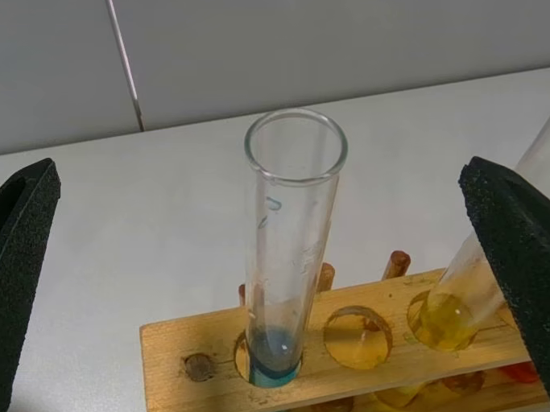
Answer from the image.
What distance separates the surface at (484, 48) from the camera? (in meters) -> Around 0.377 m.
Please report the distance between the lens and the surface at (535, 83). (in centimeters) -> Around 39.0 cm.
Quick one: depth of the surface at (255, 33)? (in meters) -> Around 0.319 m.
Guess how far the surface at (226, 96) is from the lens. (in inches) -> Around 13.9 in.
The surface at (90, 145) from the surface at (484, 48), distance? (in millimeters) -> Around 283 mm.
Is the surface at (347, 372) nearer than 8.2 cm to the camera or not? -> No.
